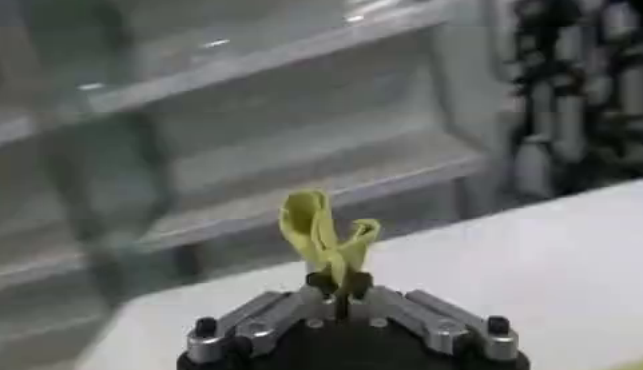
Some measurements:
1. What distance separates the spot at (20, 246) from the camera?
1325 mm from the camera.
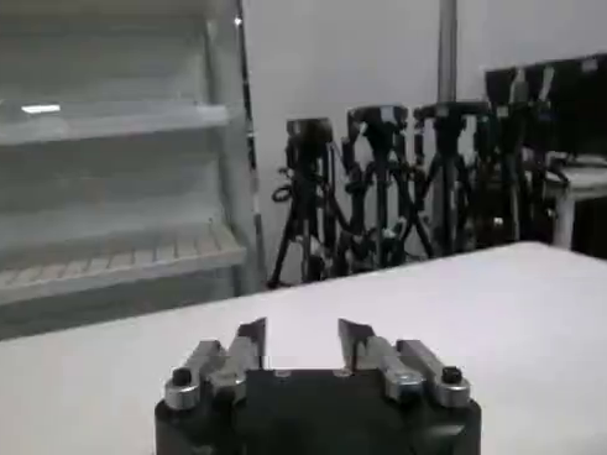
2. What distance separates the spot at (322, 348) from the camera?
481 mm from the camera.
